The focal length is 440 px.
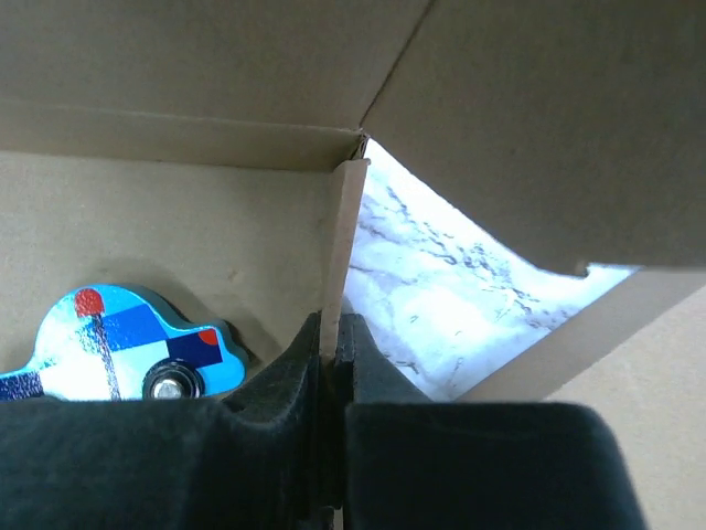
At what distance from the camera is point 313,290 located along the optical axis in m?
0.150

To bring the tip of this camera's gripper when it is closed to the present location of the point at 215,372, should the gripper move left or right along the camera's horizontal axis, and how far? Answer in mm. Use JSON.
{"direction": "left", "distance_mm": 36}

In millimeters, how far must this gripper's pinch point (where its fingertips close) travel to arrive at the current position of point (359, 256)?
24

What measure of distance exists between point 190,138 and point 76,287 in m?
0.065

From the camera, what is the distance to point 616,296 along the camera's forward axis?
0.157 meters

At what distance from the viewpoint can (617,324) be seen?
0.469ft

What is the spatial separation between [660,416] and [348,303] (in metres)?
0.107

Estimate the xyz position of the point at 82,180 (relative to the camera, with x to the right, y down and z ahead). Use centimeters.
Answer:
(-8.8, -2.8, 13.9)

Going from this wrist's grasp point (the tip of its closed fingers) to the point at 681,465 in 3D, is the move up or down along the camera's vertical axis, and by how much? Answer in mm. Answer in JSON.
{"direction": "down", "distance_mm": 46}

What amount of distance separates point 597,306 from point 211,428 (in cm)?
16.2

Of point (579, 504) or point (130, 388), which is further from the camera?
point (130, 388)

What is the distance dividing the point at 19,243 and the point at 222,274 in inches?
2.56

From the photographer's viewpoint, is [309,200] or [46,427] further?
[309,200]

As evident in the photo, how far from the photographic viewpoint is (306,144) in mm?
121

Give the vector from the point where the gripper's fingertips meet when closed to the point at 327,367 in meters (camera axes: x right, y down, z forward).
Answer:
(0.000, 0.005, -0.049)

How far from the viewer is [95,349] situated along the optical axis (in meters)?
0.129

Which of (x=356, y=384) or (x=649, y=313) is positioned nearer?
(x=356, y=384)

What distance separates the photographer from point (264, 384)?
8.6cm

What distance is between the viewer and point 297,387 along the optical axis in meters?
0.084

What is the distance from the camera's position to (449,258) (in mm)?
157

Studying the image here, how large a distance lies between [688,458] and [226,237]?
6.61 inches

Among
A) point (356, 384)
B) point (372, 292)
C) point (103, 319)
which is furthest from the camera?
point (372, 292)

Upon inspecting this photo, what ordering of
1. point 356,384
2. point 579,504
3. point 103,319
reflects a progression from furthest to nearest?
point 103,319 > point 356,384 > point 579,504

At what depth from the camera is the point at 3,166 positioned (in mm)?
136

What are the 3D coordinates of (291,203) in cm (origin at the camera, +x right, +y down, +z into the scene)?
(-2.1, -2.1, 14.6)

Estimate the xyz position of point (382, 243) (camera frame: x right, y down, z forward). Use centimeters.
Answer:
(1.0, -0.8, 15.3)

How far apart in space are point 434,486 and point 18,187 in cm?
16.1
